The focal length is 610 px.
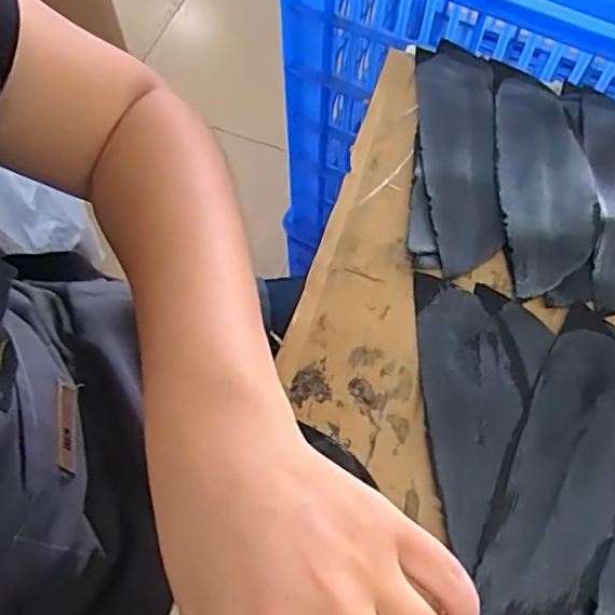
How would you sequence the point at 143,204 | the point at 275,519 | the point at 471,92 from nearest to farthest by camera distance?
the point at 275,519
the point at 143,204
the point at 471,92

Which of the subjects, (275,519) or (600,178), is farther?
(600,178)

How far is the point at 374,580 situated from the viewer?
187 millimetres

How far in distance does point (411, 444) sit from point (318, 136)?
40.7 centimetres

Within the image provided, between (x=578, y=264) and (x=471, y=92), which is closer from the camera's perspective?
(x=578, y=264)

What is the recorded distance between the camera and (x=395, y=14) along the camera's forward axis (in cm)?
44.2

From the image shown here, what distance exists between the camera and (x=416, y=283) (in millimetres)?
304

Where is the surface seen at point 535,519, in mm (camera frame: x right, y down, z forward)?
(95, 88, 250)

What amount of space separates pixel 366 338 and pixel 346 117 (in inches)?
13.30

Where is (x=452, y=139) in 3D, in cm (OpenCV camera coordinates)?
(8.1, -9.3, 33.8)

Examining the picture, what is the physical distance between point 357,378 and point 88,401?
252 mm

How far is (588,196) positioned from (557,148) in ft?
0.12

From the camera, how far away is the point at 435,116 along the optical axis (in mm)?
349

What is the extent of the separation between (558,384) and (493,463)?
4.8cm

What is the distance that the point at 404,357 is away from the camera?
11.27 inches

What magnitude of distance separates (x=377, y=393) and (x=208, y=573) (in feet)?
0.38

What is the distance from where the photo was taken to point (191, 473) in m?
0.20

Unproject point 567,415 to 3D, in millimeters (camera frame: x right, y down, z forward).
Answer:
(117, 49, 268)

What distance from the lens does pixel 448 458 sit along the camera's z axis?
263mm

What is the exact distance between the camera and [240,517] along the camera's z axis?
19.3 cm

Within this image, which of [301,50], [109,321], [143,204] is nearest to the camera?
[143,204]

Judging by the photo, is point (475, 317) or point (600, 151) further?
point (600, 151)

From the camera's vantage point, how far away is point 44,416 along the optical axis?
1.261 feet
